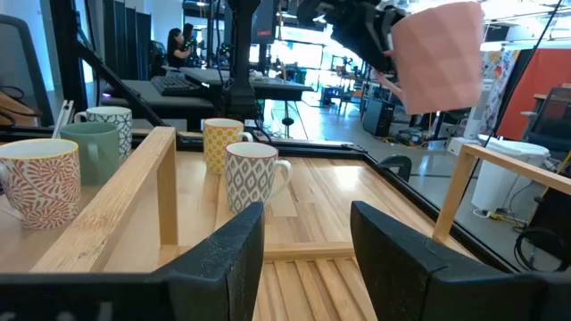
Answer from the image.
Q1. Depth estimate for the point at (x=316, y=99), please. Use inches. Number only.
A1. 202.3

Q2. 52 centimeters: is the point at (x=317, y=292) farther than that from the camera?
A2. No.

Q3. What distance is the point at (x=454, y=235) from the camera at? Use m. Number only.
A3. 0.476

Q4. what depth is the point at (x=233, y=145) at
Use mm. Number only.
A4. 477

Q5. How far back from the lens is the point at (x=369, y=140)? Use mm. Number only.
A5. 4309

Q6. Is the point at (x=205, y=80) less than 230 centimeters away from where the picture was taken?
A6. Yes.

